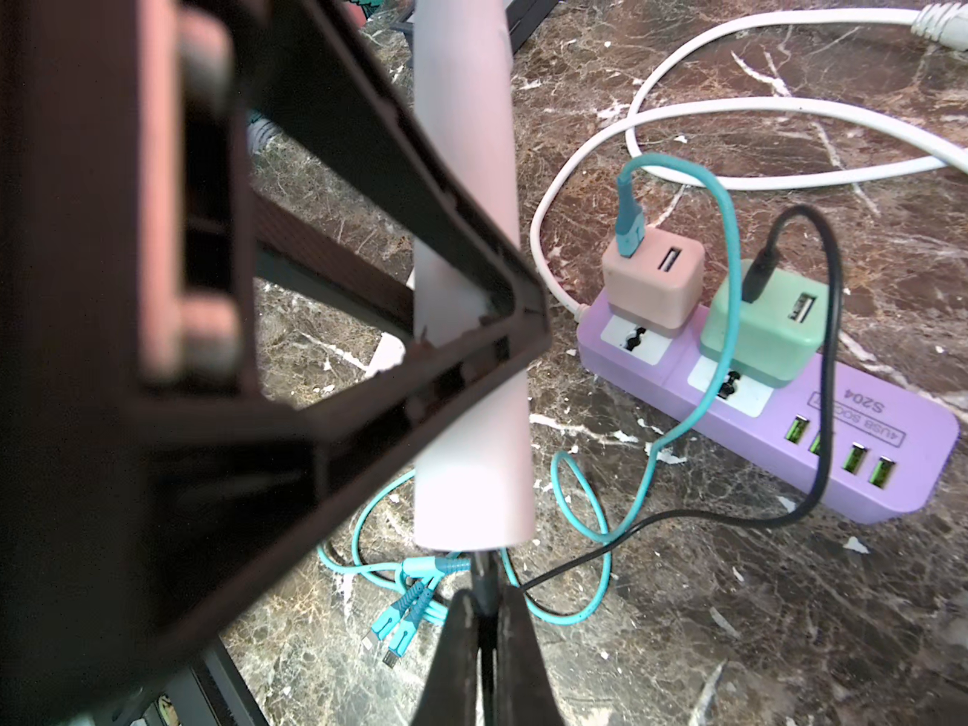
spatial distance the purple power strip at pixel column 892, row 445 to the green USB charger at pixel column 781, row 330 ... 71 mm
